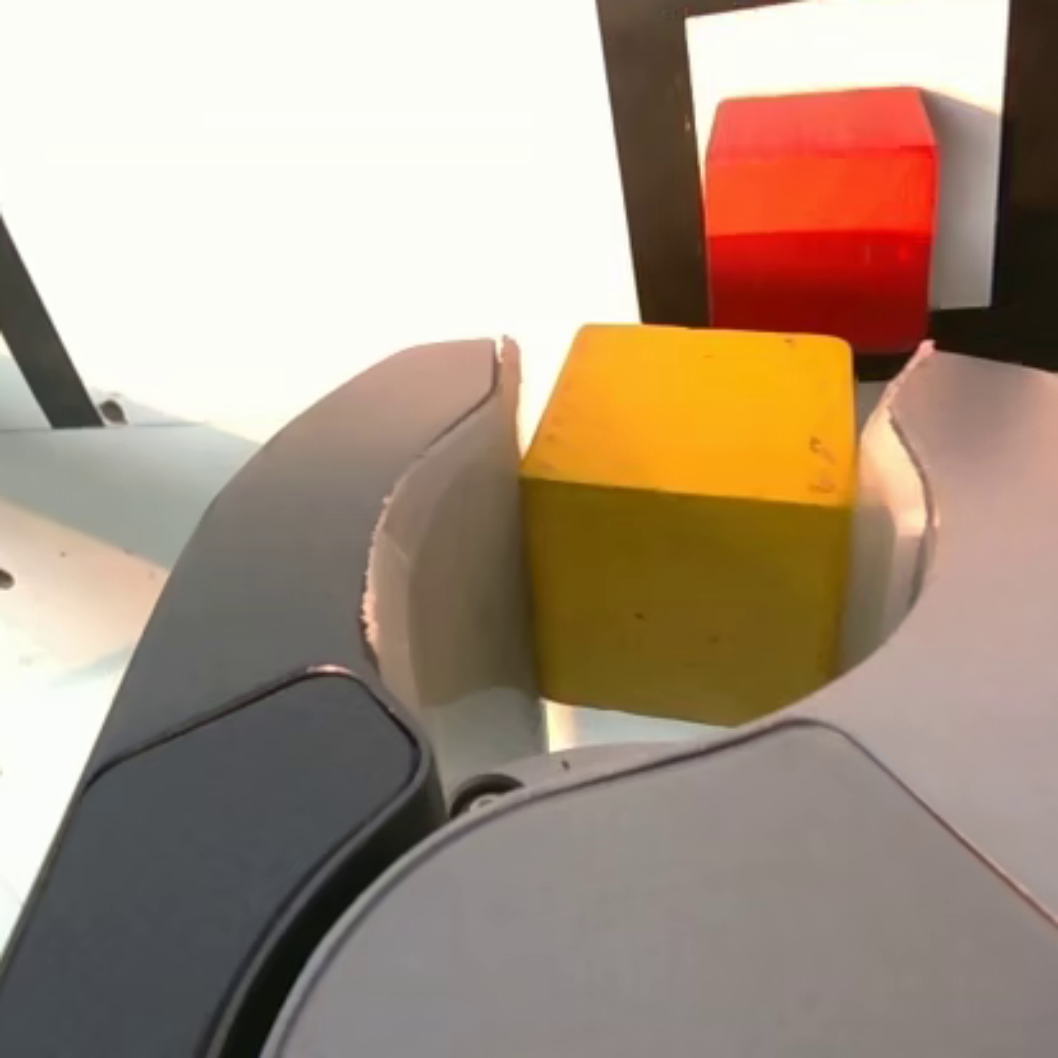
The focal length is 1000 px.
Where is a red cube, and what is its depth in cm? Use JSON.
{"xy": [819, 203], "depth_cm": 17.4}
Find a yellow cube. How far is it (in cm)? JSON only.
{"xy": [688, 609], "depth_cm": 11.5}
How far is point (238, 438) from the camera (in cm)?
29.5
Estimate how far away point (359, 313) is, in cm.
26.1
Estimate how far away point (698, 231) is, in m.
0.228
